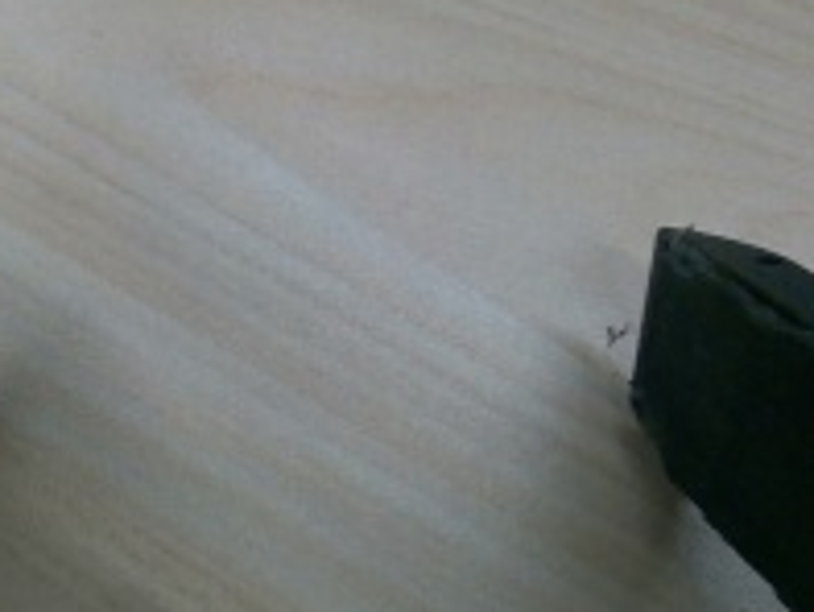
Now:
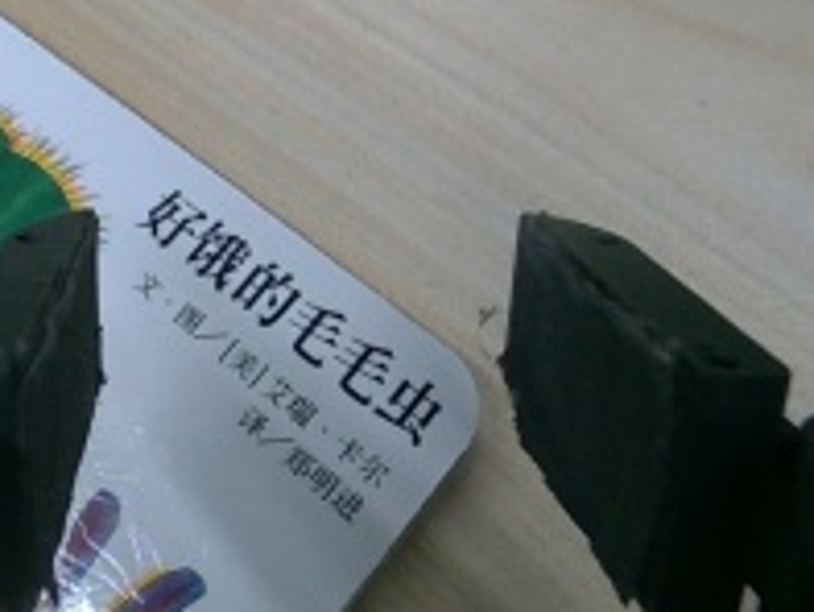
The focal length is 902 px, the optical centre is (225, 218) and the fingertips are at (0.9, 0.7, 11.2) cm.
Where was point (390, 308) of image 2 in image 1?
out of view
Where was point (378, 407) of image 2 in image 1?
out of view
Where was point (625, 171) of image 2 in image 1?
[14, 107]
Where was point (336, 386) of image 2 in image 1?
out of view
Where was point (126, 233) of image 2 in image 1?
out of view
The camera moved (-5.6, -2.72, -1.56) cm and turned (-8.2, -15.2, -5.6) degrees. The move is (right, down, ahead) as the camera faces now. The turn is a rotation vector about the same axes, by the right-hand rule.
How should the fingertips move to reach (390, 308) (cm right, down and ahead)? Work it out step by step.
Match in image 1: out of view, so can't triangulate
Depth ≈ 12.8 cm
Right of the camera = (x − centre x) × depth / focal length = (390 − 225) × 12.8 / 902 = 2.3 cm
Down from the camera = (y − centre y) × depth / focal length = (308 − 218) × 12.8 / 902 = 1.3 cm
Offset = (right, down, depth) − fingertips = (2.3, 1.3, 12.8) − (0.9, 0.7, 11.2) = (1.4, 0.6, 1.6) cm
If I closed now, would that point be between the fingertips? maybe
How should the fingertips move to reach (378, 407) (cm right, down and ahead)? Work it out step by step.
Match in image 1: out of view, so can't triangulate
Depth ≈ 12.3 cm
Right of the camera = (x − centre x) × depth / focal length = (378 − 225) × 12.3 / 902 = 2.1 cm
Down from the camera = (y − centre y) × depth / focal length = (407 − 218) × 12.3 / 902 = 2.6 cm
Offset = (right, down, depth) − fingertips = (2.1, 2.6, 12.3) − (0.9, 0.7, 11.2) = (1.2, 1.9, 1.1) cm
If I closed now, would that point be between the fingertips? no
